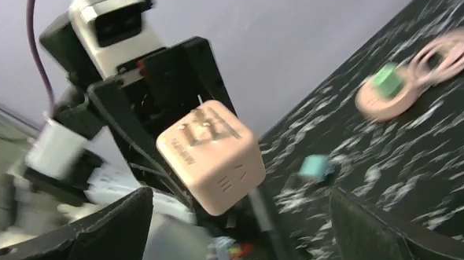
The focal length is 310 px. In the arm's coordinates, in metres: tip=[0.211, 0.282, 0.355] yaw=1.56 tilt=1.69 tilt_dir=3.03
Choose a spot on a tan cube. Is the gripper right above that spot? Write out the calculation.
Tan cube: at (211, 156)
Going straight down, the gripper lands: below the image
Error right in the image ~ -0.029 m
Error up in the image ~ 0.053 m
Image right, in the arm's axes = (cos(yaw), sin(yaw)) = (cos(1.56), sin(1.56)) = (0.011, 1.000)
Image up, in the arm's axes = (-sin(yaw), cos(yaw)) = (-1.000, 0.011)
Move = error right * image right + error up * image up = -0.029 * (0.011, 1.000) + 0.053 * (-1.000, 0.011) = (-0.053, -0.028) m
Target = tip + move = (0.211, 0.282) + (-0.053, -0.028) = (0.158, 0.254) m
Length of the move = sqrt((-0.053)**2 + (-0.028)**2) = 0.060 m
Lined up (within 0.02 m)? 0.060 >= 0.02, so no
